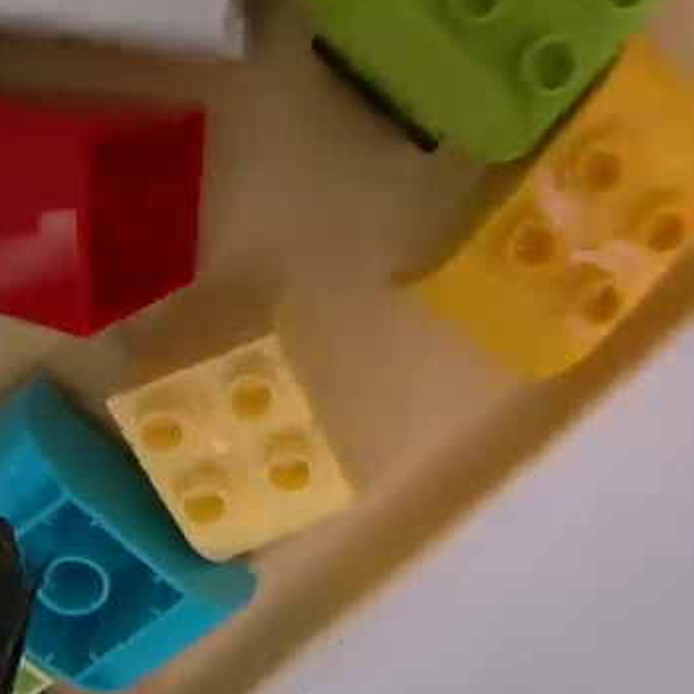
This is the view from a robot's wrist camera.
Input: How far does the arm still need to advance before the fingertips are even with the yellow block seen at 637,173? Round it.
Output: 0.06 metres
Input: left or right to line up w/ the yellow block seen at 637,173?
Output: right
